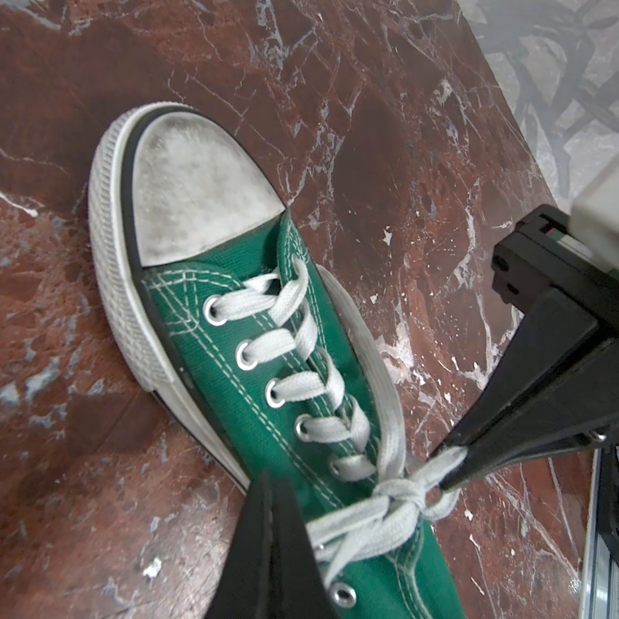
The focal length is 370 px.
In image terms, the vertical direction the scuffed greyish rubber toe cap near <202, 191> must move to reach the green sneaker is down.
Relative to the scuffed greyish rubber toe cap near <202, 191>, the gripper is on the right.
